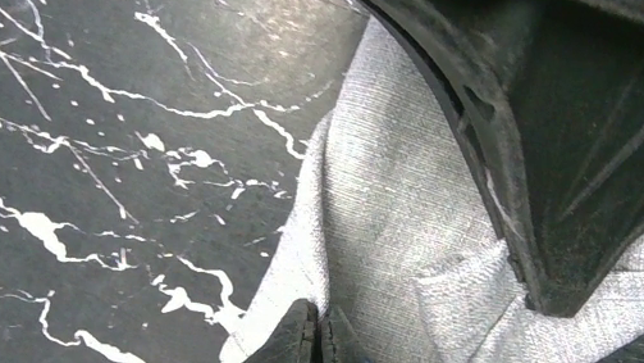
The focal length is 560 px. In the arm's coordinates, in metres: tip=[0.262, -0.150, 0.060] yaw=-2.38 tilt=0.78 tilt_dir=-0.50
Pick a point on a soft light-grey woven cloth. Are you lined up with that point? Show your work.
Soft light-grey woven cloth: pixel (391, 252)
Where the gripper would land if it went straight down: (343, 292)
Error right in the image ~ 0.014 m
Error up in the image ~ 0.013 m
Image right, in the arm's axes = (cos(yaw), sin(yaw)) = (cos(-2.38), sin(-2.38)) = (-0.724, -0.690)
Image up, in the arm's axes = (-sin(yaw), cos(yaw)) = (0.690, -0.724)
Move = error right * image right + error up * image up = 0.014 * (-0.724, -0.690) + 0.013 * (0.690, -0.724) = (-0.001, -0.019) m
Target = tip + move = (0.262, -0.150) + (-0.001, -0.019) = (0.261, -0.169) m
Distance to move = sqrt((-0.001)**2 + (-0.019)**2) = 0.019 m
Lined up (within 0.02 m)? 0.019 < 0.02, so yes
